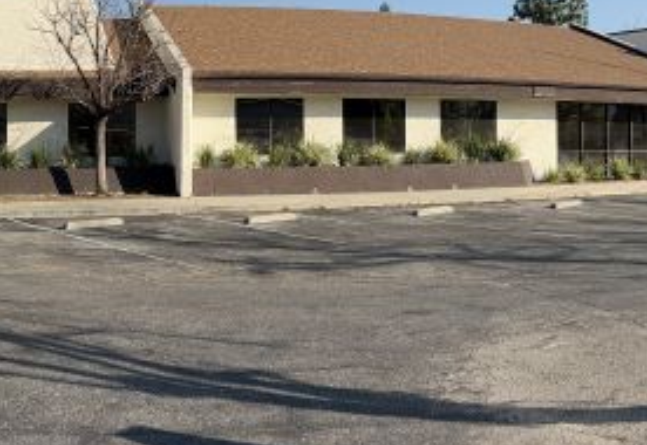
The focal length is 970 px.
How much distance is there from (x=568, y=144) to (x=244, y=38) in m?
11.4

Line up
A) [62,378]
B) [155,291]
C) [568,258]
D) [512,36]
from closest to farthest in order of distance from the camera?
[62,378] → [155,291] → [568,258] → [512,36]

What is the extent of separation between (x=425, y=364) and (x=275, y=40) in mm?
23556

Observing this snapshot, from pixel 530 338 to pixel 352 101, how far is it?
20.6 metres

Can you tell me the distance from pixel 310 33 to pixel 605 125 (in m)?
11.0

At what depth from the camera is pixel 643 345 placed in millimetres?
8266

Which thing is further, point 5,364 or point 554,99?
point 554,99

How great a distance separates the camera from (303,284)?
466 inches

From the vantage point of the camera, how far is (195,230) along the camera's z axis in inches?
718

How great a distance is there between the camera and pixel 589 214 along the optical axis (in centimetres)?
2098

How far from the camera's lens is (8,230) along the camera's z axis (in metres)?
18.3

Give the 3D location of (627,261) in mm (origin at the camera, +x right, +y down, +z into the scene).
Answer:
(4272, 550, 13446)

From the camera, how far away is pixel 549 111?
1247 inches

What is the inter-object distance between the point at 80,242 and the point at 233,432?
35.9ft

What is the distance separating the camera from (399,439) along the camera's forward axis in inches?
236

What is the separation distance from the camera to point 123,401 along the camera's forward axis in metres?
6.93

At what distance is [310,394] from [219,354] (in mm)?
1473

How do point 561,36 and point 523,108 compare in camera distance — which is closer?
point 523,108

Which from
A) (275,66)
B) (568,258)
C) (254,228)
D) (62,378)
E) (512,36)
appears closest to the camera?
(62,378)

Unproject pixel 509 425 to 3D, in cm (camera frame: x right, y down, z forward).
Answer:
(119, 128, 625)

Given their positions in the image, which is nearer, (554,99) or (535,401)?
(535,401)

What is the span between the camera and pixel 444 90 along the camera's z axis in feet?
93.5

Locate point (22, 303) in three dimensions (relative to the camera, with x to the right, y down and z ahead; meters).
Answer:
(-3.14, 0.82, 10.69)
